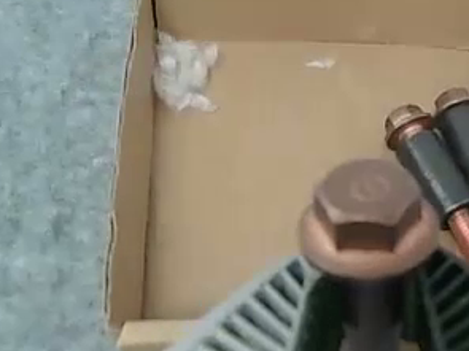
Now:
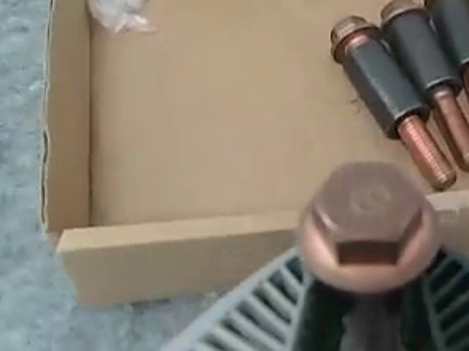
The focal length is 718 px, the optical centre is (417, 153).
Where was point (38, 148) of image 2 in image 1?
[97, 224]
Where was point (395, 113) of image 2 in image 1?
[446, 206]
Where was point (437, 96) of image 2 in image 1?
out of view
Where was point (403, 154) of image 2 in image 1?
[451, 245]
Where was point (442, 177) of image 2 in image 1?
out of view
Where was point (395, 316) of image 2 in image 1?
on the gripper
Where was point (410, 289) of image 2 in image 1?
on the gripper
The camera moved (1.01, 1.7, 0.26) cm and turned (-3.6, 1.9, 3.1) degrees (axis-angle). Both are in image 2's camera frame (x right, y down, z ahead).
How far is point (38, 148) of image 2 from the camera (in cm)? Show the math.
Match in image 1: (97, 224)
Lens distortion: small
With the camera's turn undone = (97, 224) rotated by (3.6, -1.9, -3.1) degrees = (73, 197)
Parallax in y = 197 − 148 = 49 px
Pixels from centre = 197 − 153 = 44 px
Depth = (focal length × move down − pixels from centre × move ahead) ÷ parallax = (718 × 1.7 − 44 × 0.26) ÷ 49 = (1220.6 − 11.44) ÷ 49 = 1209.16 ÷ 49 = 24.7 cm
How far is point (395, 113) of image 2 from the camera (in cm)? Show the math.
Match in image 1: (446, 206)
Lens distortion: small
With the camera's turn undone = (446, 206) rotated by (3.6, -1.9, -3.1) degrees = (424, 160)
Parallax in y = 160 − 113 = 47 px
Pixels from centre = 160 − 153 = 7 px
Depth = (focal length × move down − pixels from centre × move ahead) ÷ parallax = (718 × 1.7 − 7 × 0.26) ÷ 47 = (1220.6 − 1.82) ÷ 47 = 1218.78 ÷ 47 = 25.9 cm
